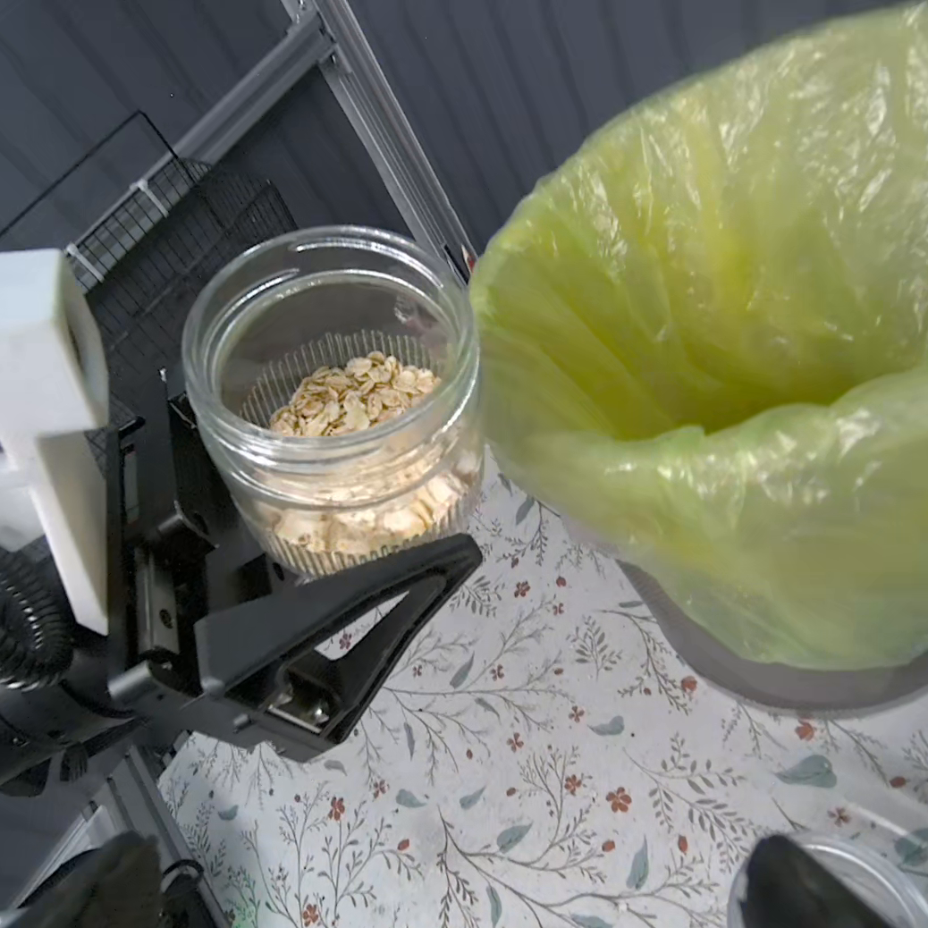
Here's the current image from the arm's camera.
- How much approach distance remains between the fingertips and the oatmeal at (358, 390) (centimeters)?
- 10.9 cm.
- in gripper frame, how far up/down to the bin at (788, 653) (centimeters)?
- Down 6.1 cm.
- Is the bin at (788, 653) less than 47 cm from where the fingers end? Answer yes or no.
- Yes.
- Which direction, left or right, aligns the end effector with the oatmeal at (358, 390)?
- Left.
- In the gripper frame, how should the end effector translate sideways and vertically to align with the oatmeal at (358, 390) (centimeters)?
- Left 3.0 cm, up 4.3 cm.
